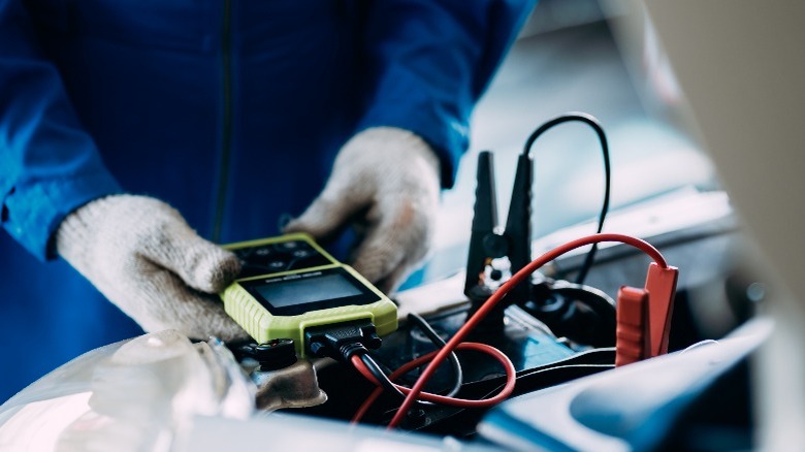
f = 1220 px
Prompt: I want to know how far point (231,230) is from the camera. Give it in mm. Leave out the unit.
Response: 1355

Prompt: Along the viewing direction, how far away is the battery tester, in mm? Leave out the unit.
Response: 912

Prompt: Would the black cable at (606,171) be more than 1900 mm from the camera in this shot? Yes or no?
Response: no

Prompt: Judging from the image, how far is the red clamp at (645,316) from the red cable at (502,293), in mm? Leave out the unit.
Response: 96

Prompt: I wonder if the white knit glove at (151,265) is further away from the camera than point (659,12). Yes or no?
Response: yes

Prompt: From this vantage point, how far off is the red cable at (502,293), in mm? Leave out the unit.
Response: 818

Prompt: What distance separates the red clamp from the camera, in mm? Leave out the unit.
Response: 785

